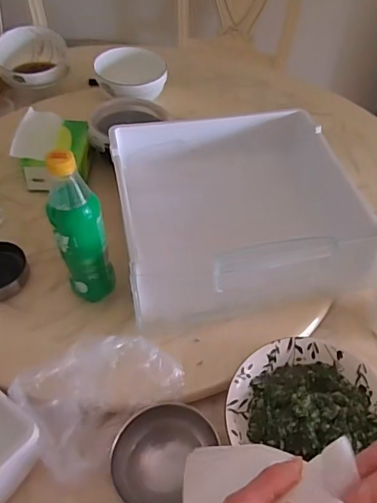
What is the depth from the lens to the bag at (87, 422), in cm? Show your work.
Edges: (39, 444), (181, 366)
Real size across the view ≈ 19.3 cm
Size in the image = √((181 − 39)² + (444 − 366)²) = 162 px
Focal length ≈ 460 px
Distance from the camera = focal length × real size ÷ size in the image = 460 × 19.3 ÷ 162 = 54.8 cm
